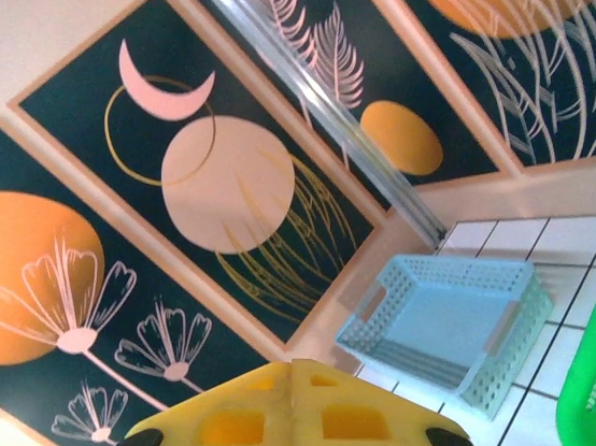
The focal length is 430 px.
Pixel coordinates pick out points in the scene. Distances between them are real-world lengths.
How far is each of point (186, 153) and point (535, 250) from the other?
60.5cm

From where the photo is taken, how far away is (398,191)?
912mm

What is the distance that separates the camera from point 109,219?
68.4 cm

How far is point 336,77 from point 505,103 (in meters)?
0.303

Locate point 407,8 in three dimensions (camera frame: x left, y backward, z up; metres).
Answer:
(-0.150, -0.589, 0.295)

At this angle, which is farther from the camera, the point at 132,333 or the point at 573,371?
the point at 132,333

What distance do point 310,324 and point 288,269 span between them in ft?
0.389

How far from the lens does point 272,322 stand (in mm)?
803

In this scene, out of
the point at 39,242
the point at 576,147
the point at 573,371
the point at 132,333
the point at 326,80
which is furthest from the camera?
the point at 326,80

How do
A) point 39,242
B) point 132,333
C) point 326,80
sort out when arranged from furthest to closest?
point 326,80, point 132,333, point 39,242

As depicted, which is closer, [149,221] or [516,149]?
[516,149]

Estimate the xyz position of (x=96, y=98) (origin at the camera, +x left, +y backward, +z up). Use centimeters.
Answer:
(33.0, -68.0, 20.4)

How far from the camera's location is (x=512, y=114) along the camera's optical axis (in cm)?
61.5

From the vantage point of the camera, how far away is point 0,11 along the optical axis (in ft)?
2.037

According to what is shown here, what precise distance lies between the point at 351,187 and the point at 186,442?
2.772ft

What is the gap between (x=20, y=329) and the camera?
623mm

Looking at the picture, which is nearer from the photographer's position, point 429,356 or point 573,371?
point 573,371

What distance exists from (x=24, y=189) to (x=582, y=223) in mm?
861

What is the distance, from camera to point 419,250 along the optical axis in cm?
95.8

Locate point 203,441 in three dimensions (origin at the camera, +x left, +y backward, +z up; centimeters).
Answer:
(1.5, -6.7, -3.5)

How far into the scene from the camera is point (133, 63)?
708 mm

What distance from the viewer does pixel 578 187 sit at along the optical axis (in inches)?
25.23

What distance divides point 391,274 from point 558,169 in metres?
0.324
